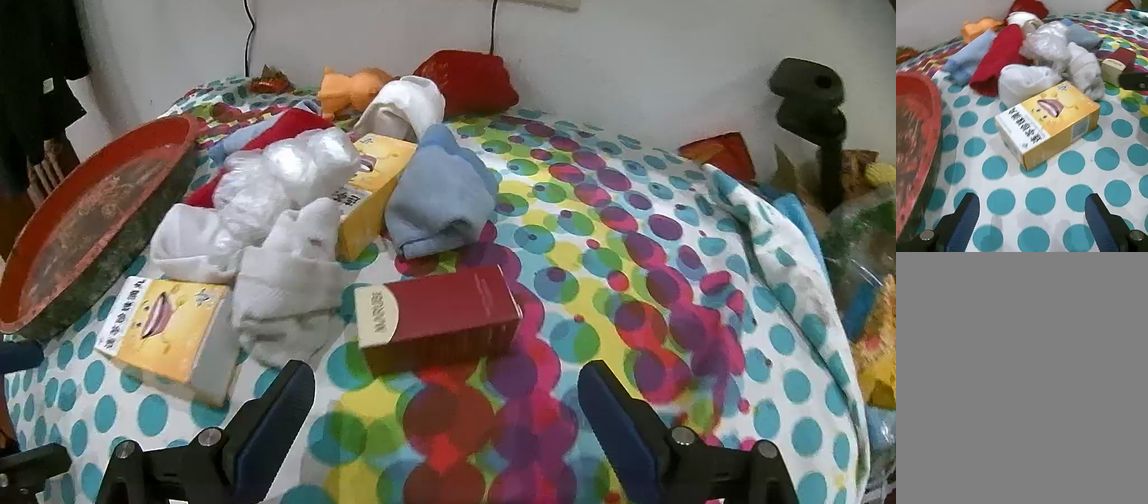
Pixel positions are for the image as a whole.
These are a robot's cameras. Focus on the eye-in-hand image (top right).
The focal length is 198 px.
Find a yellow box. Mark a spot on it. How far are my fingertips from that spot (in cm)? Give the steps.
Where the fingertips would meet: pixel (1031, 193), depth ≈ 13.1 cm
Yellow box: pixel (1047, 124), depth ≈ 16.5 cm
Ahead = object depth - fingertip depth = 16.5 - 13.1 = 3.4 cm
Right of the fingertips ≈ 1.3 cm
Down from the fingertips ≈ -5.0 cm
Straight-line distance = sqrt(ahead^2 + right^2 + down^2) = sqrt(3.4^2 + 1.3^2 + (-5.0)^2) = 6.2 cm
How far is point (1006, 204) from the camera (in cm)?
15.8
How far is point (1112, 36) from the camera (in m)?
0.314
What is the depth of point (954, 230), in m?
0.077
